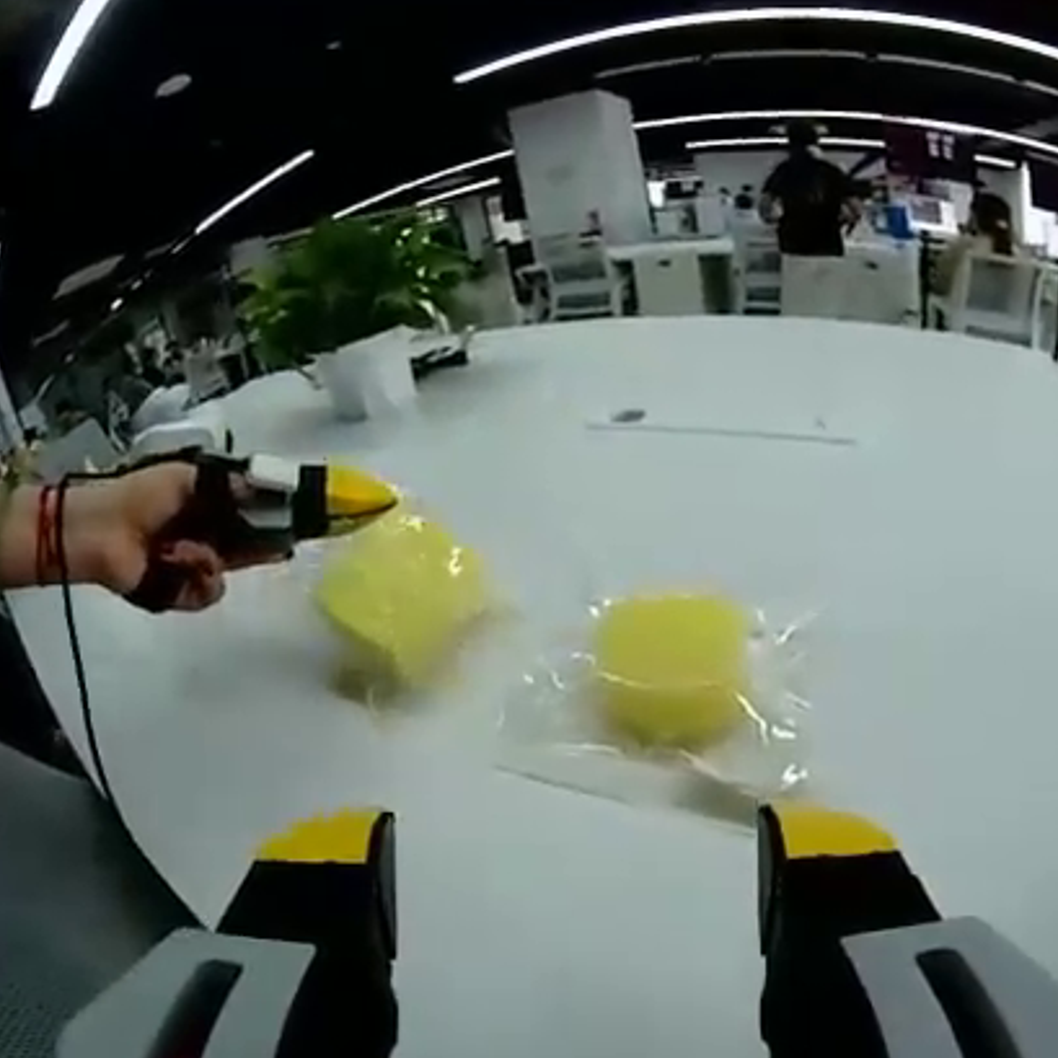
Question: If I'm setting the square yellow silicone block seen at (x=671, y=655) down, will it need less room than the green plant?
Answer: Yes

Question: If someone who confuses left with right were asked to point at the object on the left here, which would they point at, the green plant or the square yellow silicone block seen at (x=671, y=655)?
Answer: The square yellow silicone block

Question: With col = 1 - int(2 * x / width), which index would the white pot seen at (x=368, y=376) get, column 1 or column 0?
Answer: Column 1

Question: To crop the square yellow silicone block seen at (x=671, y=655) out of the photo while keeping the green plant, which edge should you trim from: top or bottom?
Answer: Bottom

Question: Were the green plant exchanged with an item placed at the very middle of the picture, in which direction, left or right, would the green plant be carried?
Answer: Right

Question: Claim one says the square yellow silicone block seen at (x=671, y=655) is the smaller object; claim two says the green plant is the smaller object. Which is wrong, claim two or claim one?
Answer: Claim two

